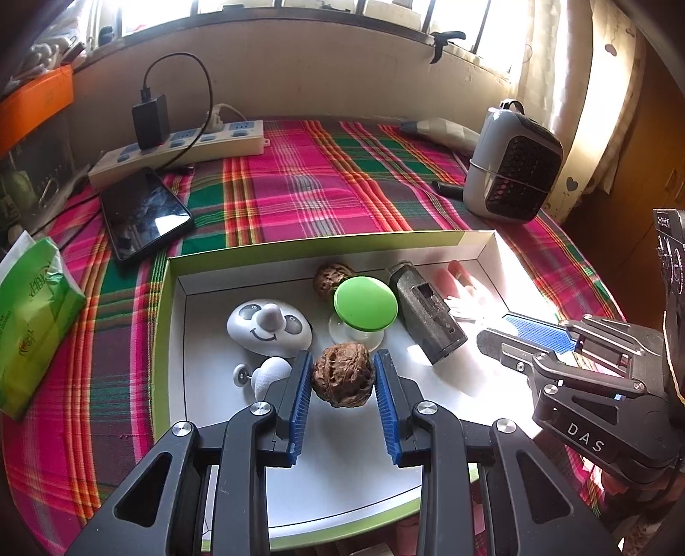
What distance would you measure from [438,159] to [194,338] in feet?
1.347

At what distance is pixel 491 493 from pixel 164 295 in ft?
0.524

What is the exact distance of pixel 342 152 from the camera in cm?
31.6

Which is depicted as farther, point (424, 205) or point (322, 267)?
point (424, 205)

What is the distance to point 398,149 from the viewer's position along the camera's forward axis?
361mm

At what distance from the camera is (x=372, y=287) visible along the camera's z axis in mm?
140

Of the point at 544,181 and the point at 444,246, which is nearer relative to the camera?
the point at 444,246

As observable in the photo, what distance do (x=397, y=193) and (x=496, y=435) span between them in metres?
0.254

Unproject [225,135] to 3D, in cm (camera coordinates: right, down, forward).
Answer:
(-14.3, -19.1, 26.1)

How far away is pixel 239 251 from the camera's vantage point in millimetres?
140

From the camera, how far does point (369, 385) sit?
10.7 centimetres

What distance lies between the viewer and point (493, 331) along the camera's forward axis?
0.459ft

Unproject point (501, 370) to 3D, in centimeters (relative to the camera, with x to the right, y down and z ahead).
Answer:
(11.1, 5.5, 15.4)

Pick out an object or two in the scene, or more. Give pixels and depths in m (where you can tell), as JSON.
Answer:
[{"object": "green-topped knob", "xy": [364, 304], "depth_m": 0.133}, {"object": "phone", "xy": [144, 212], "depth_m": 0.184}, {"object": "power strip", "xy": [180, 148], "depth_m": 0.239}, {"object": "dark grey block", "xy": [426, 317], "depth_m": 0.148}, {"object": "small white knob", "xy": [268, 374], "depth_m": 0.109}, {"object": "green tissue pack", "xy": [30, 317]}]

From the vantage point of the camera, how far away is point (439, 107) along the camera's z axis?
1.451 feet

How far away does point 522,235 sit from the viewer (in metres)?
0.273

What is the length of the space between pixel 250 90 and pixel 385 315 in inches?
17.38

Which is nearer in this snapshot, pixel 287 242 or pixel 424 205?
pixel 287 242
